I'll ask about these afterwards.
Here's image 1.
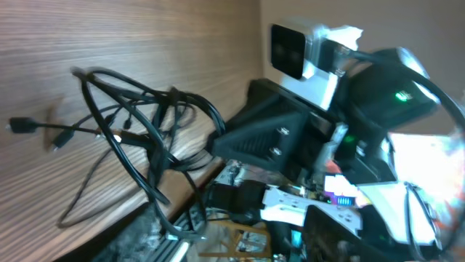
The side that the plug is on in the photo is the left.
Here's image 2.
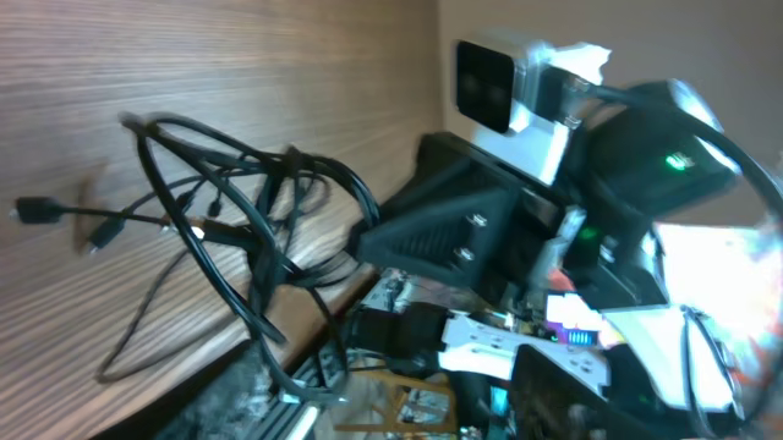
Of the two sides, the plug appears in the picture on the left.
